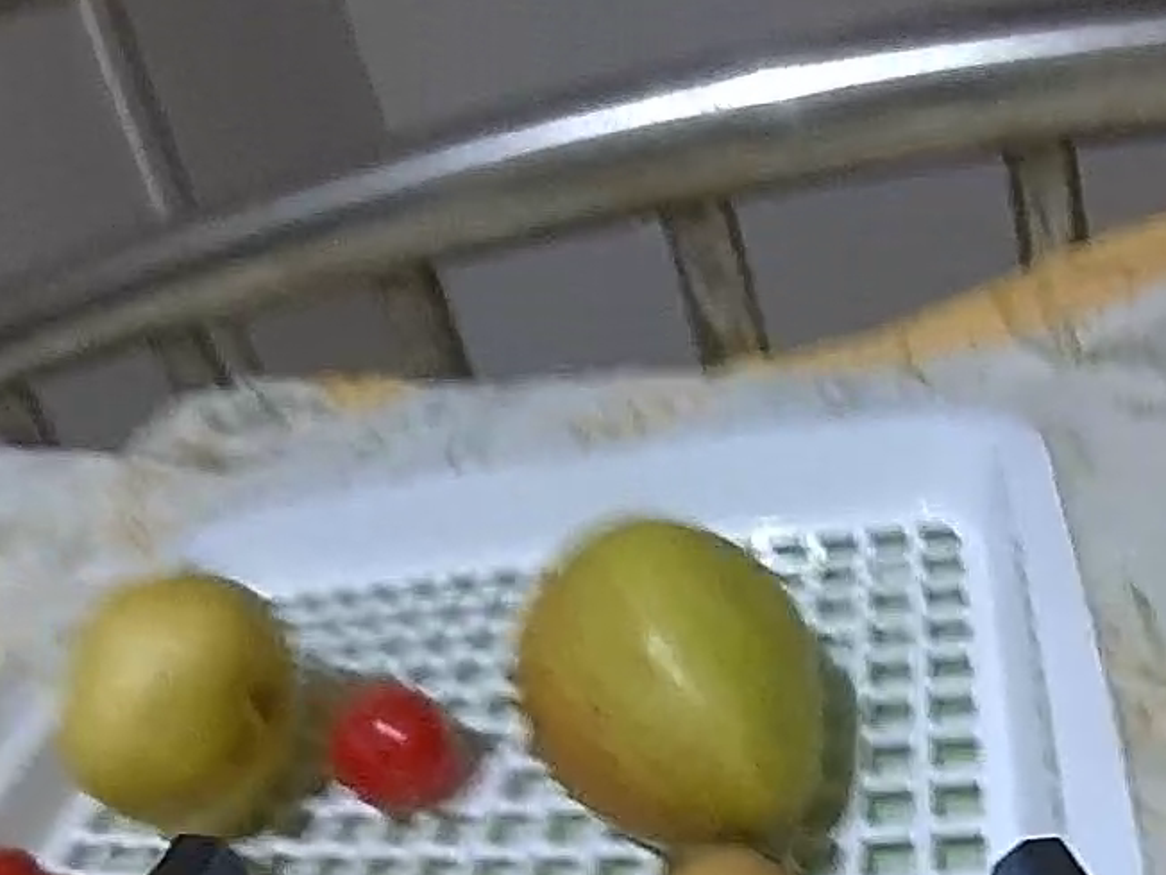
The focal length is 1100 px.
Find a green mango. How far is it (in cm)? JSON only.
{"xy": [671, 704], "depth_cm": 21.5}
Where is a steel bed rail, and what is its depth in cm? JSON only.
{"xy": [796, 95], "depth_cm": 39.0}
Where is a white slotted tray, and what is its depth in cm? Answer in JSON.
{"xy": [1064, 614], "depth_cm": 24.1}
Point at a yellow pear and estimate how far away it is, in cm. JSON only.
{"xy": [179, 704], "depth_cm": 26.1}
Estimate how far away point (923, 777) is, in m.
0.24
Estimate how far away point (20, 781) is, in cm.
30.5
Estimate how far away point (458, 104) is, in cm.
148.6
